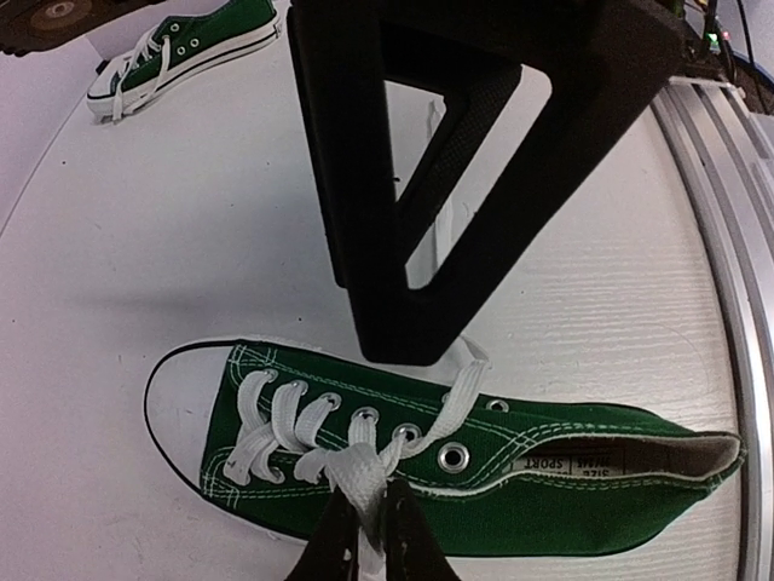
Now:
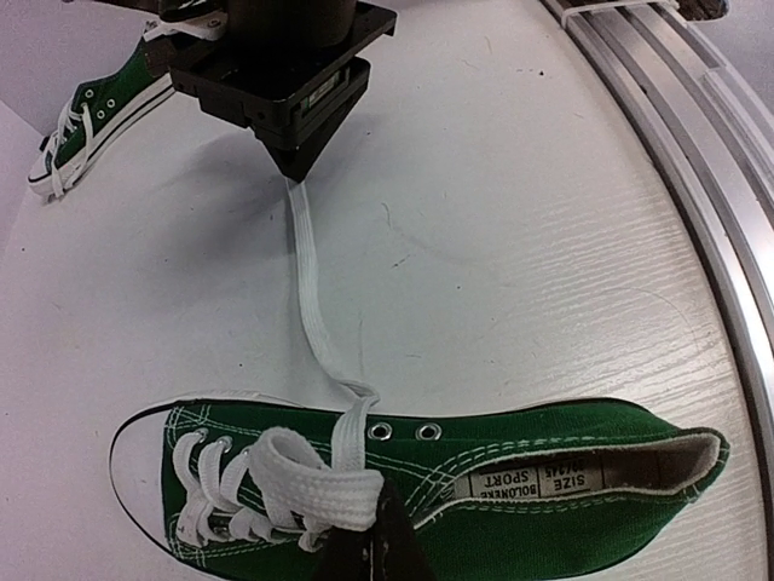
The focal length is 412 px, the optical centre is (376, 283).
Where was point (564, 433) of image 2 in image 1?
[619, 423]
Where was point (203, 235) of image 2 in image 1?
[277, 190]
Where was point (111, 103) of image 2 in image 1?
[195, 42]
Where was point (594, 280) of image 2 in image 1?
[635, 312]
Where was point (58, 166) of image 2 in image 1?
[124, 90]
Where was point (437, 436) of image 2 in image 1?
[506, 410]
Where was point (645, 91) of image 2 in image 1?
[703, 164]
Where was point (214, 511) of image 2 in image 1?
[279, 449]
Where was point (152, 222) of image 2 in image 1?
[222, 166]
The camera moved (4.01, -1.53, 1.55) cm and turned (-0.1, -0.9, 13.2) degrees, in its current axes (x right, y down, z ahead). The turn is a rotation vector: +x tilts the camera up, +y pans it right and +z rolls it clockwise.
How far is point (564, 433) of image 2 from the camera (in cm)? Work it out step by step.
Match in image 1: (619, 423)
Lens distortion: too large to triangulate
Estimated depth ≈ 10.3 cm
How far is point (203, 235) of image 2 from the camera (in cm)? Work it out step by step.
Match in image 1: (277, 190)
Lens distortion: too large to triangulate
Estimated depth ≈ 26.3 cm
